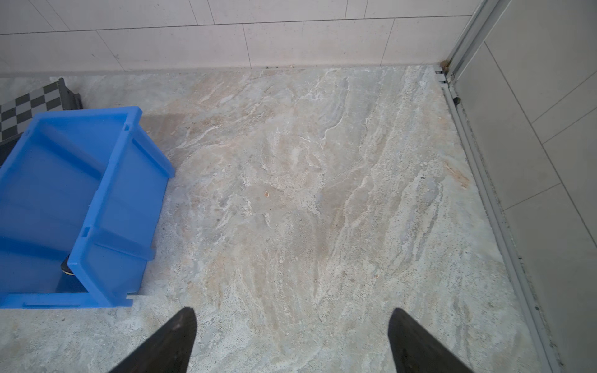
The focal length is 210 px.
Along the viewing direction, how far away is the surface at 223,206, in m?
I'd estimate 0.348 m.
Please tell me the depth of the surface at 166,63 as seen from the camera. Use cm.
I'd estimate 49.9 cm.
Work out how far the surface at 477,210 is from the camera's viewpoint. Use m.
Looks like 0.323 m.
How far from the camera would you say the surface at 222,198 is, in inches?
The surface at 222,198 sits about 13.9 in away.
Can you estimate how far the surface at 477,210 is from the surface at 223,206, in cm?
That's roughly 40.3 cm.
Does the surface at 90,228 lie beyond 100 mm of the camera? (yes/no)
yes
